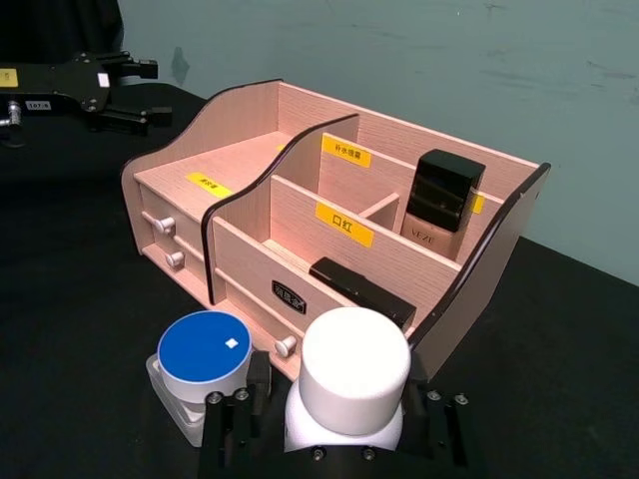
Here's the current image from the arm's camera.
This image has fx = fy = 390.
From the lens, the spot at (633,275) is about 0.428 m away.
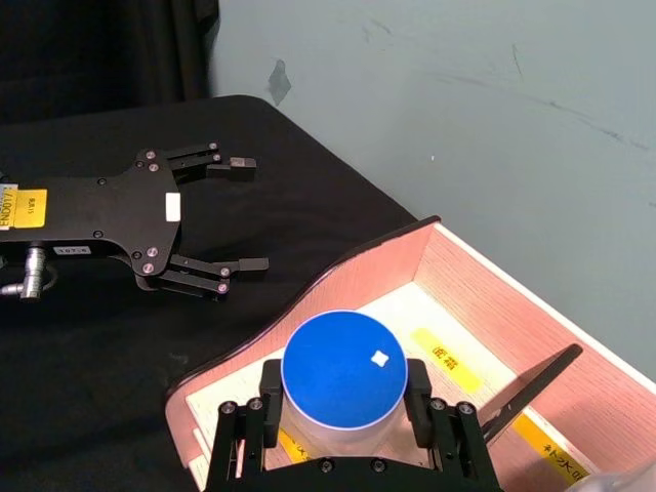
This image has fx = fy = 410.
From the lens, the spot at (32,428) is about 0.266 m away.
